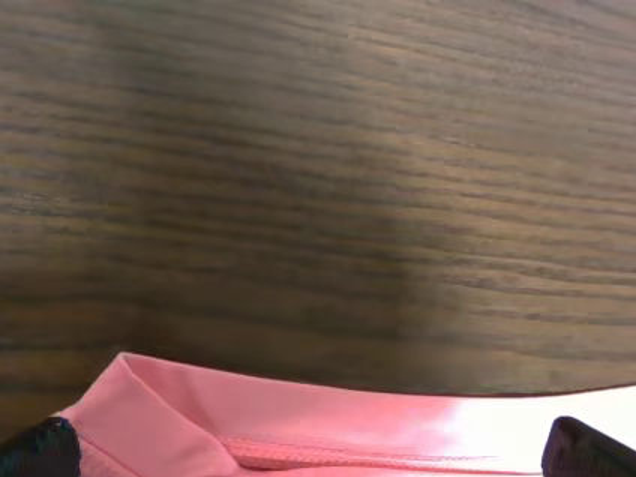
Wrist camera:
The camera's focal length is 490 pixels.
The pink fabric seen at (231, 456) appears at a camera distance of 12cm.
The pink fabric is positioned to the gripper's left.
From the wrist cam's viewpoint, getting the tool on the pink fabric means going down.
